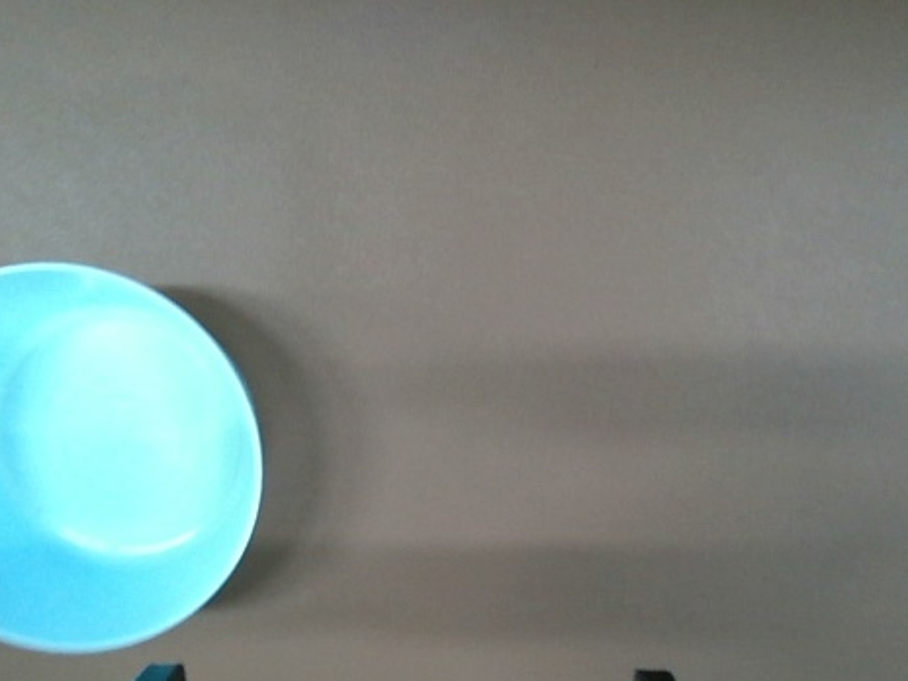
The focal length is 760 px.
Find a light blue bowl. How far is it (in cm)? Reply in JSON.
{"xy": [59, 451], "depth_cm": 26.3}
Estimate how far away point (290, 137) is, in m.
0.256
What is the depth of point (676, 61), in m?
0.257
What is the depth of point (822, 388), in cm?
27.7
